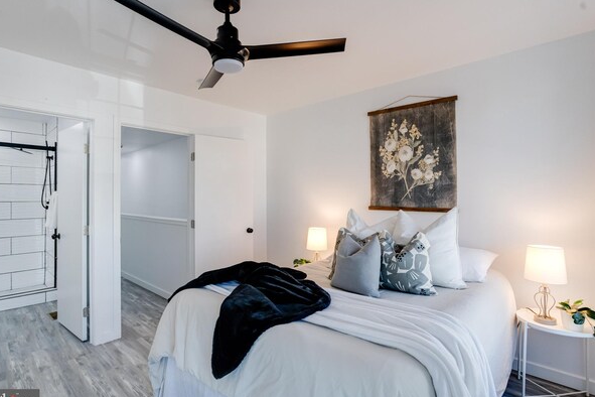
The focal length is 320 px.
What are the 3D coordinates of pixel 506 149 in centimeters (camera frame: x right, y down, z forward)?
(166, -39, 254)

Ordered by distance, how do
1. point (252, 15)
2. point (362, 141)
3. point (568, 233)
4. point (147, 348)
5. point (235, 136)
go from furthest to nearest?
point (235, 136) → point (362, 141) → point (147, 348) → point (568, 233) → point (252, 15)

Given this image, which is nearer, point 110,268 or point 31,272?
point 110,268

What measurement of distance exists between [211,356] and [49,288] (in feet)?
12.1

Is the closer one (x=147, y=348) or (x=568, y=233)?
(x=568, y=233)

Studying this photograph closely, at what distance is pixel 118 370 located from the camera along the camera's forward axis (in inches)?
97.2

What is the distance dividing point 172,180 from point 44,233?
1.82 meters

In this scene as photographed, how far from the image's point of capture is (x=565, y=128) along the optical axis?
2305mm

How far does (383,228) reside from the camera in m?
2.86

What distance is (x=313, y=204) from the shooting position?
381 cm

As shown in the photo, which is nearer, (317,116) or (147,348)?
(147,348)

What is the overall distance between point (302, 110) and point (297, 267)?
201cm

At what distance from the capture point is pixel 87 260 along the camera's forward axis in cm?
290

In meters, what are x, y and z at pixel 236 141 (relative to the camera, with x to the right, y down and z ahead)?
(-0.75, -0.70, 3.86)

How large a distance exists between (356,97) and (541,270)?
7.42ft

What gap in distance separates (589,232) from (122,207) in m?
6.08

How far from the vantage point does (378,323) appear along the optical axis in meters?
1.43

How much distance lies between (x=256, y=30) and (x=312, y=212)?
2.18 metres

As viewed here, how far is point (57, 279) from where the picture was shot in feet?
11.0

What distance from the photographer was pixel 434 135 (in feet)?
9.42

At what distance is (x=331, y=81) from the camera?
10.1 feet

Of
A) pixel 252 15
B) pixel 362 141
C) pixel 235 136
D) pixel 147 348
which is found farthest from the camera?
pixel 235 136

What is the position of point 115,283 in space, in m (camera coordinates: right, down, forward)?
(-1.73, 0.81, 2.97)
